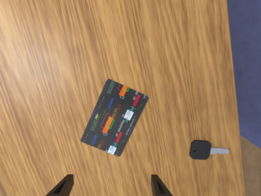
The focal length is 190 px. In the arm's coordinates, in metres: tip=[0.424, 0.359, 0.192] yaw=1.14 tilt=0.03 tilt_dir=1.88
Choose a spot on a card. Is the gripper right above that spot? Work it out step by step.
Card: at (114, 117)
Where the gripper would land: (117, 129)
Offset right in the image ≈ -0.004 m
Offset up in the image ≈ 0.016 m
Image right, in the arm's axes = (cos(yaw), sin(yaw)) = (cos(1.14), sin(1.14)) = (0.418, 0.909)
Image up, in the arm's axes = (-sin(yaw), cos(yaw)) = (-0.909, 0.418)
Move = offset right × image right + offset up × image up = -0.004 × (0.418, 0.909) + 0.016 × (-0.909, 0.418) = (-0.016, 0.003) m
Goal = tip + move = (0.424, 0.359) + (-0.016, 0.003) = (0.408, 0.362) m
Distance to move = √((-0.016)² + 0.003²) = 0.016 m
Lined up (within 0.02 m)? 0.016 < 0.02, so yes
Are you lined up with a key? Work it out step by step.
Key: at (204, 150)
Where the gripper would land: (117, 129)
Offset right in the image ≈ 0.110 m
Offset up in the image ≈ -0.026 m
Image right, in the arm's axes = (cos(yaw), sin(yaw)) = (cos(1.14), sin(1.14)) = (0.418, 0.909)
Image up, in the arm's axes = (-sin(yaw), cos(yaw)) = (-0.909, 0.418)
Move = offset right × image right + offset up × image up = 0.110 × (0.418, 0.909) + (-0.026) × (-0.909, 0.418) = (0.070, 0.089) m
Goal = tip + move = (0.424, 0.359) + (0.070, 0.089) = (0.494, 0.448) m
Distance to move = √(0.070² + 0.089²) = 0.113 m
Lined up (within 0.02 m)? 0.113 ≥ 0.02, so no
